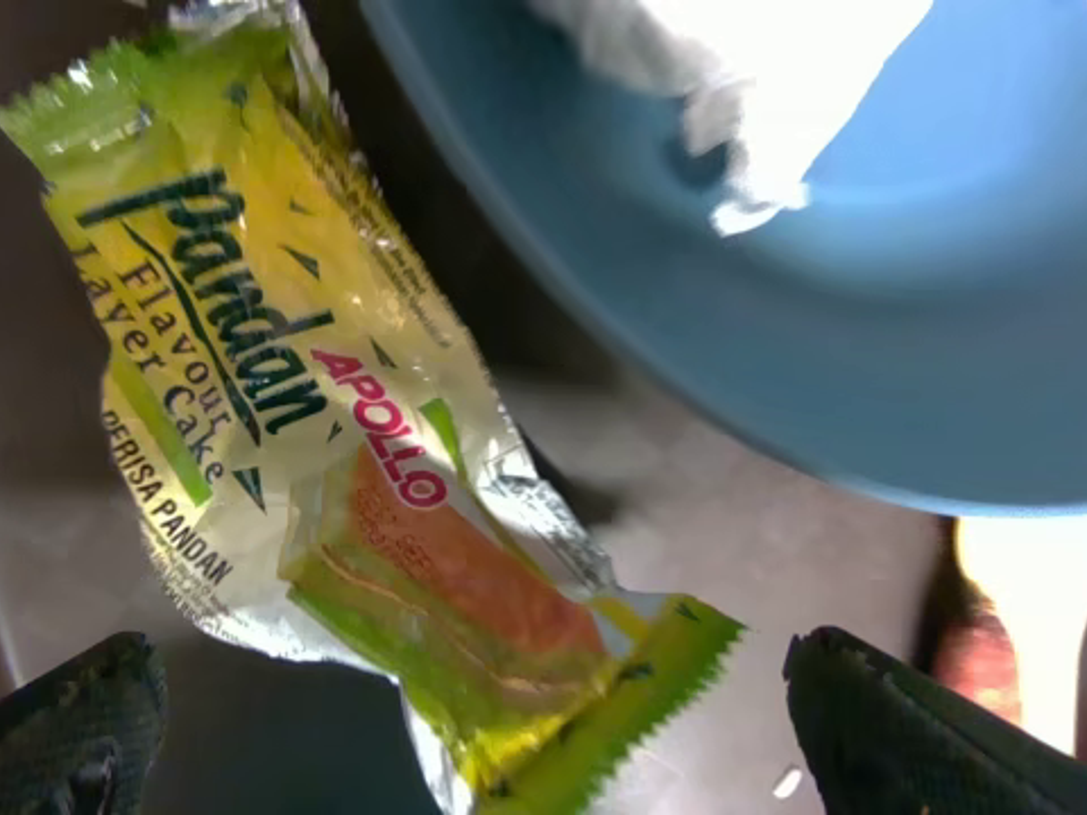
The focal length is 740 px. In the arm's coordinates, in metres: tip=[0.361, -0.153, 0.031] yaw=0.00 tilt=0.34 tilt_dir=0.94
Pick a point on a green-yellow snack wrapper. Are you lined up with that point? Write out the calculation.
Green-yellow snack wrapper: at (367, 544)
Where the gripper would land: (461, 660)
Offset right in the picture ~ -0.011 m
Offset up in the picture ~ 0.011 m
Picture right, in the arm's axes = (cos(yaw), sin(yaw)) = (cos(0.00), sin(0.00)) = (1.000, 0.000)
Picture up, in the arm's axes = (-sin(yaw), cos(yaw)) = (0.000, 1.000)
Move = offset right * picture right + offset up * picture up = -0.011 * (1.000, 0.000) + 0.011 * (0.000, 1.000) = (-0.011, 0.011) m
Goal = tip + move = (0.361, -0.153) + (-0.011, 0.011) = (0.350, -0.142) m
Distance to move = sqrt((-0.011)**2 + 0.011**2) = 0.016 m
Lined up (within 0.02 m)? 0.016 < 0.02, so yes
